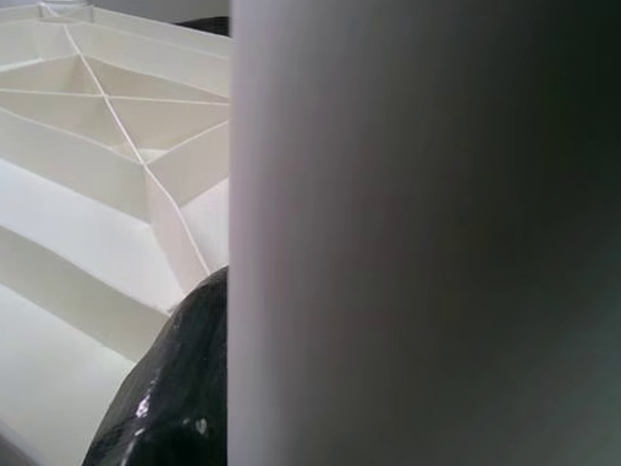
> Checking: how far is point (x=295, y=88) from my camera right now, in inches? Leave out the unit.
2.5
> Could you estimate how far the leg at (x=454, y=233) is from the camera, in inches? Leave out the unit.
2.4
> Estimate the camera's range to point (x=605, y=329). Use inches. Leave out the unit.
2.5
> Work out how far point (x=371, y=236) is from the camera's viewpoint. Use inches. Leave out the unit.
2.5
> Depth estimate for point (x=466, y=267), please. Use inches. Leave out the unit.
2.4
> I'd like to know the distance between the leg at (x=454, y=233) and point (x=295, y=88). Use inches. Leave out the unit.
1.1
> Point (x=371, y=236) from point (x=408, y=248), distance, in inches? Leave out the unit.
0.2
